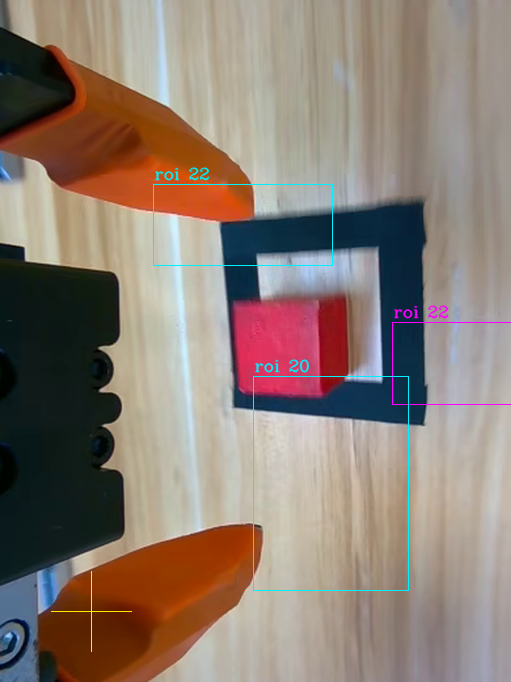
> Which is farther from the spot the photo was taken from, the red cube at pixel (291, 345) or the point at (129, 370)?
the point at (129, 370)
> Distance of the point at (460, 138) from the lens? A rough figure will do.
approx. 21 centimeters
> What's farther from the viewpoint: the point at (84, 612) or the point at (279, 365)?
the point at (279, 365)
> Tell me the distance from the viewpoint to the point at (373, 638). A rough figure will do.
approx. 27 centimeters
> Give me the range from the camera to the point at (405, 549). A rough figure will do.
approx. 25 centimeters
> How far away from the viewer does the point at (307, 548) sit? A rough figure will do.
approx. 28 centimeters
